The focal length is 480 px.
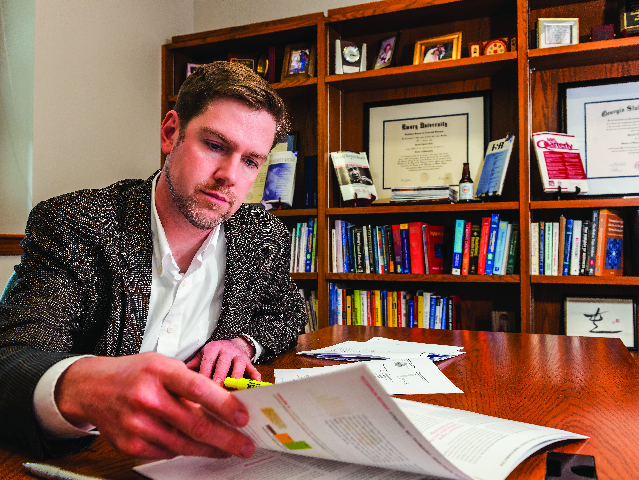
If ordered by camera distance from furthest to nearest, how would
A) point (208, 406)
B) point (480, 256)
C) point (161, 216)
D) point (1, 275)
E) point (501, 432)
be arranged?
1. point (480, 256)
2. point (1, 275)
3. point (161, 216)
4. point (501, 432)
5. point (208, 406)

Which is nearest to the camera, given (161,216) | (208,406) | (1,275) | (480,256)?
(208,406)

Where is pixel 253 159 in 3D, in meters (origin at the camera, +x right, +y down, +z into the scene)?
(-0.15, -0.19, 1.12)

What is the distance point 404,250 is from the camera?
243 cm

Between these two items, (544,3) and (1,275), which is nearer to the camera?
(1,275)

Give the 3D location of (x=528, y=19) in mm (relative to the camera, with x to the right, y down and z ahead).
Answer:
(988, -1039, 2312)

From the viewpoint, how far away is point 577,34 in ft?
7.30

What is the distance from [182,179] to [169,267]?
198 mm

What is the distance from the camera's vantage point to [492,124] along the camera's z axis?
2501mm

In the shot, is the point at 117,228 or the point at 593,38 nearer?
the point at 117,228

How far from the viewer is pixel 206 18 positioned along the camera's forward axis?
10.4ft

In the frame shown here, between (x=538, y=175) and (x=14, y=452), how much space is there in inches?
93.6

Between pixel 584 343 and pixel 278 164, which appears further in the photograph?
pixel 278 164

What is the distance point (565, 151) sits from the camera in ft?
7.35

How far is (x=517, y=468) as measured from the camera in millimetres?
475

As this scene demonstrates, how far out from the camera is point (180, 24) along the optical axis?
309 cm

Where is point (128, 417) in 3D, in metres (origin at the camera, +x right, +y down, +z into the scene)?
(-0.18, 0.16, 0.44)

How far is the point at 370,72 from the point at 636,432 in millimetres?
2174

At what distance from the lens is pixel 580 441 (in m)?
0.56

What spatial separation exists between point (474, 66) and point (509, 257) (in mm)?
924

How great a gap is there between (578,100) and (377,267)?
125cm

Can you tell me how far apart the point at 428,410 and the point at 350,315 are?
1912 millimetres

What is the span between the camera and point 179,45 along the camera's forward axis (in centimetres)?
289
